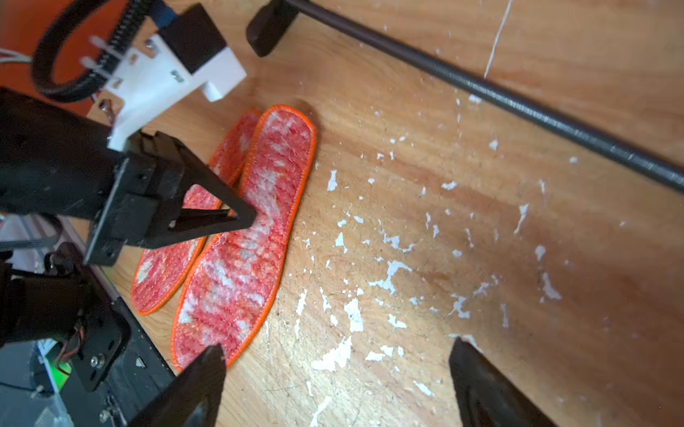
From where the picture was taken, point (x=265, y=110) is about 31 centimeters away.
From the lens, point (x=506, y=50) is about 23 centimeters away.
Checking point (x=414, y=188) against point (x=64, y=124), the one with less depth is point (x=64, y=124).
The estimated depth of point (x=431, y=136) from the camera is 23 centimeters.
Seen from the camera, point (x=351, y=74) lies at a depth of 28 centimeters.
